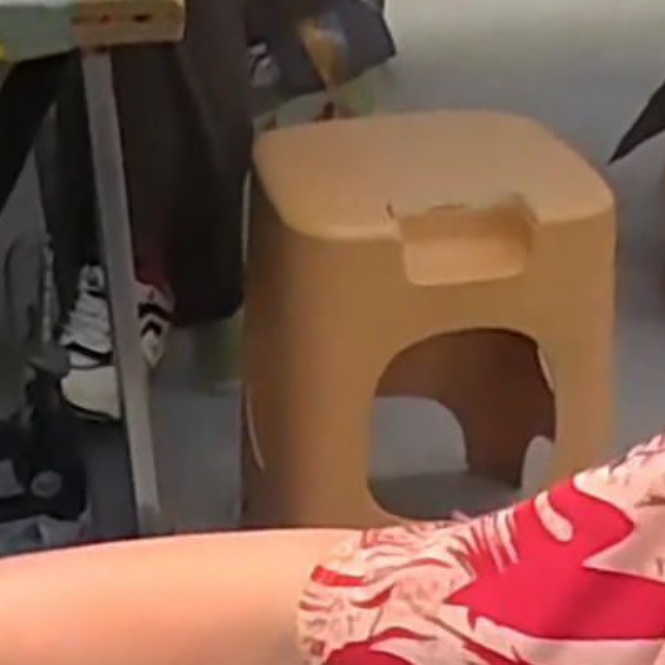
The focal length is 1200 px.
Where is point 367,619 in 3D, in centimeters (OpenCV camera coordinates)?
(1.0, 7.8, 32.1)

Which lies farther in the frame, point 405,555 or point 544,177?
point 544,177

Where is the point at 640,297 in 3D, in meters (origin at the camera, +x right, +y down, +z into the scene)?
(0.465, -0.049, 1.847)

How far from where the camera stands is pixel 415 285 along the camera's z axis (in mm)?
975

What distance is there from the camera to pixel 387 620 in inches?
12.34

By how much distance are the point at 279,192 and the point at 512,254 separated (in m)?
0.209

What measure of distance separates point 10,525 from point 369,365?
36.9 cm

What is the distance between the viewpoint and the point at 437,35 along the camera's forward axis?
2839 millimetres

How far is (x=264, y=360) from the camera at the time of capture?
4.153 feet

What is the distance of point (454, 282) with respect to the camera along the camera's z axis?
0.978m

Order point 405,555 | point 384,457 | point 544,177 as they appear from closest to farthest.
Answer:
1. point 405,555
2. point 544,177
3. point 384,457

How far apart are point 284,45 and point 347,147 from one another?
35.3 cm

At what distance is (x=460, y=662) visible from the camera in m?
0.287

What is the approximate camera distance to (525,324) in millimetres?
1008

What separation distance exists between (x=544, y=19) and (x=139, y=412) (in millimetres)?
1851

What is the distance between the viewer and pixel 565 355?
104.6 centimetres

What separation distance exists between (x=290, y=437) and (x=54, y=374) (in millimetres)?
326

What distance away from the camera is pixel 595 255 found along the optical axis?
991 mm

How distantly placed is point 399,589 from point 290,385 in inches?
37.45

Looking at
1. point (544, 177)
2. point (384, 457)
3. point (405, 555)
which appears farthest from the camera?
point (384, 457)

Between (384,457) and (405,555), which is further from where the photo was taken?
(384,457)

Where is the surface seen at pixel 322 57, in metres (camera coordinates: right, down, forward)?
(-0.013, -0.321, 1.466)
